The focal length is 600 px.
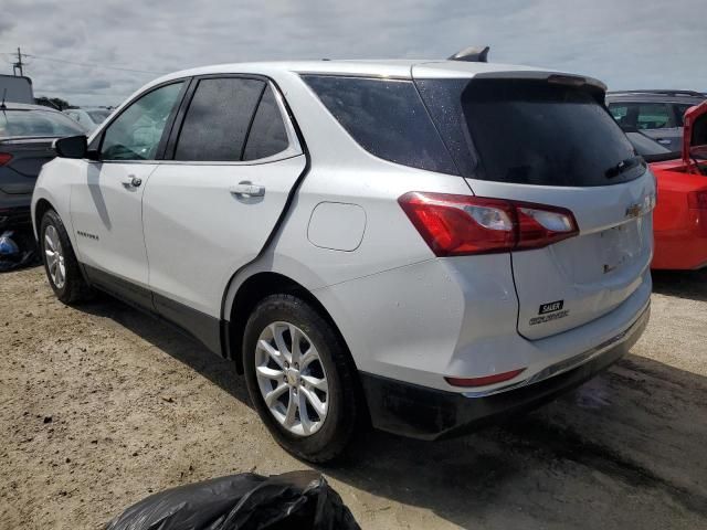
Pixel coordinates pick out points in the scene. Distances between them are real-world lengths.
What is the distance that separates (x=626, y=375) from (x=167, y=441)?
2.63 meters

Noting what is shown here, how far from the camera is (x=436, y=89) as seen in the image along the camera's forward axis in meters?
2.26

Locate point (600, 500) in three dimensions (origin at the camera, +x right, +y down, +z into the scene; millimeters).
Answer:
(1005, 960, 2463)

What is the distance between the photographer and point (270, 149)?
2.74m

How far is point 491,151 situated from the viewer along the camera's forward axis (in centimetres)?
215

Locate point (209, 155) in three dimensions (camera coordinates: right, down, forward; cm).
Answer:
(-73, -56, 308)

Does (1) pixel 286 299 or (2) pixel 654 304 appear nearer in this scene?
(1) pixel 286 299

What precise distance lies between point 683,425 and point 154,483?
2.57m

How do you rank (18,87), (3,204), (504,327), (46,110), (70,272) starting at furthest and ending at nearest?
(18,87)
(46,110)
(3,204)
(70,272)
(504,327)

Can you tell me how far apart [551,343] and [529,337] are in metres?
0.12

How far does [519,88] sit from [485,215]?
65 centimetres

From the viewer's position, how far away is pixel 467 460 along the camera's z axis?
278 centimetres

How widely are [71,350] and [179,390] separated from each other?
1056mm

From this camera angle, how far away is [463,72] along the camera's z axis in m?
2.30

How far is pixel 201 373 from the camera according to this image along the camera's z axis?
3719 millimetres

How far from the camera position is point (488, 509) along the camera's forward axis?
243 cm

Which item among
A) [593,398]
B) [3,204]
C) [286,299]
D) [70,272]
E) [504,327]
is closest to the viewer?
[504,327]

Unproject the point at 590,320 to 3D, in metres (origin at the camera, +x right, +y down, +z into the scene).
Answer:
(0.95, 0.22, 2.42)

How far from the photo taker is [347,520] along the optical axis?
1.87m

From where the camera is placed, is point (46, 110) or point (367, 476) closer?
point (367, 476)

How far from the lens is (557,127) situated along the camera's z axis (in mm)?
2410

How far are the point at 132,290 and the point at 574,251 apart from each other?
8.73ft

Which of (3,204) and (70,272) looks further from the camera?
(3,204)
